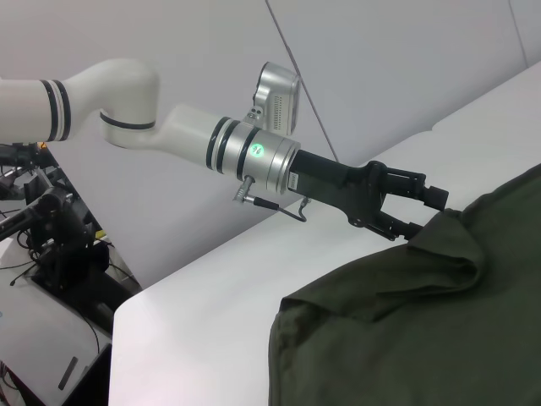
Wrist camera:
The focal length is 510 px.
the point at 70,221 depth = 59.4 inches
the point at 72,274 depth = 63.8 inches
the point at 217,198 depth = 32.8 inches
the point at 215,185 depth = 32.5 inches
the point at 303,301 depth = 21.3 inches
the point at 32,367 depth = 60.7 inches
